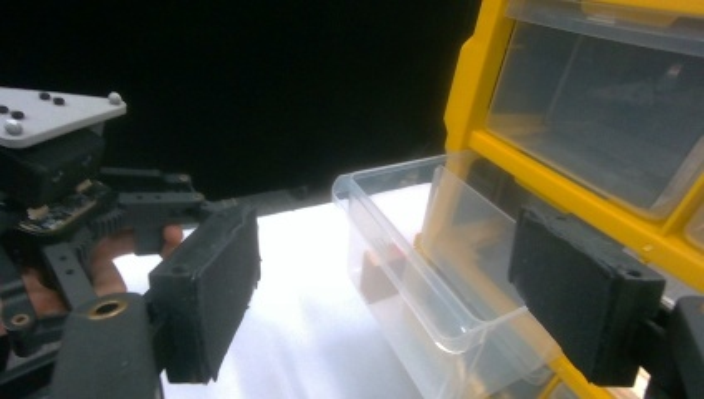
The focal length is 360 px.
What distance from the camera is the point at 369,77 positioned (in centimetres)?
73.5

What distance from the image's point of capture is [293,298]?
386mm

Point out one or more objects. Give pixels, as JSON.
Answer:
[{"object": "drawer wall", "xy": [382, 280]}]

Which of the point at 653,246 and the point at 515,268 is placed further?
the point at 653,246

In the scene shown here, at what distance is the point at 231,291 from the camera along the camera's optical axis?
0.078m

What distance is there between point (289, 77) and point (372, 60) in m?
0.167

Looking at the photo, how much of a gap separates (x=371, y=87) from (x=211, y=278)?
725 millimetres

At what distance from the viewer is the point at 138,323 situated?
5.9 centimetres

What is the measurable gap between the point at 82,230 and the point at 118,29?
1.796ft

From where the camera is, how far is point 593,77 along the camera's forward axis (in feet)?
0.587

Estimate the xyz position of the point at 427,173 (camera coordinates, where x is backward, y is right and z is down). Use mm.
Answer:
(-241, 51, -17)

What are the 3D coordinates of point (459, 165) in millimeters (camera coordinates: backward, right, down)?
(-254, 76, -24)

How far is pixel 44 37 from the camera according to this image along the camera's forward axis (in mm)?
563

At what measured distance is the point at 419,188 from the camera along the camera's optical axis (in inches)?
9.61

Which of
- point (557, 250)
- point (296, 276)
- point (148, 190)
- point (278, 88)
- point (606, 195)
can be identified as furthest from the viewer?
point (278, 88)

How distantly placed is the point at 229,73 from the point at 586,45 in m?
0.618

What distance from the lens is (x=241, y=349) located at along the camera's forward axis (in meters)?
0.331

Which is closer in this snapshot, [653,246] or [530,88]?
[653,246]
